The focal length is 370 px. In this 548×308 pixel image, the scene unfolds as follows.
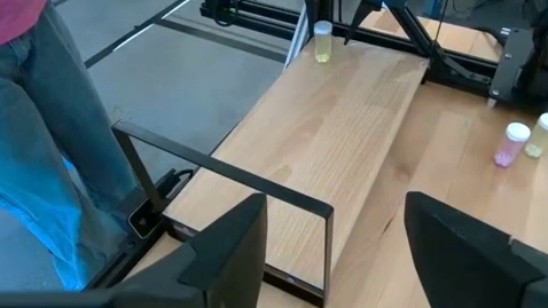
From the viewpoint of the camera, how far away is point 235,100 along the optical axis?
1.936 meters

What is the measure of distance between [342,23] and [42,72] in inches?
25.66

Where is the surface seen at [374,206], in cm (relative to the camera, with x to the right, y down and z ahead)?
(12.6, 6.6, 45.3)

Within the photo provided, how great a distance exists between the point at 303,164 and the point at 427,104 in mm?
250

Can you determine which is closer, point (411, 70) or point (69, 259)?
point (411, 70)

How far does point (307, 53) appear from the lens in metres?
0.604

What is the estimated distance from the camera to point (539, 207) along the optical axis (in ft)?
1.395

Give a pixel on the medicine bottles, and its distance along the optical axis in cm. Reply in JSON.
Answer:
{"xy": [325, 40], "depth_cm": 55.4}

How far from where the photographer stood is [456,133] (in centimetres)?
51.8

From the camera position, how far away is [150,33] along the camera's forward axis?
2.477m

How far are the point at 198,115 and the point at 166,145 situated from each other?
1618mm

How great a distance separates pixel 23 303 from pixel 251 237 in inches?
1.94

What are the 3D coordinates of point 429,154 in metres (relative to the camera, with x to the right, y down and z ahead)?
(0.217, 0.000, 0.498)

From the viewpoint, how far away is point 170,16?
2602mm

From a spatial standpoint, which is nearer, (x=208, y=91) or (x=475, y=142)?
(x=475, y=142)

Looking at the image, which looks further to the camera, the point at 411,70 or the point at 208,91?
the point at 208,91

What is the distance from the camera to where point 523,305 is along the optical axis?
58mm

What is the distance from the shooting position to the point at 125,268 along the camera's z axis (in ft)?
1.428
